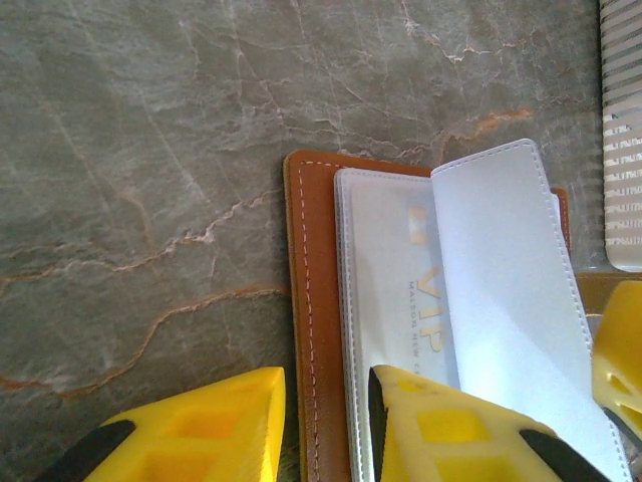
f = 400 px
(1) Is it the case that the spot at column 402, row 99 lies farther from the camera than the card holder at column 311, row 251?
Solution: yes
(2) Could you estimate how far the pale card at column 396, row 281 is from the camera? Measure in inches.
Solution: about 4.4 inches
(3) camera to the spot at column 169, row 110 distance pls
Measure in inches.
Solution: about 3.5 inches
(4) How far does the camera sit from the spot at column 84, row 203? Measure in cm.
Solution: about 7.7 centimetres
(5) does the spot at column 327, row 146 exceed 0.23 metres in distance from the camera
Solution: no
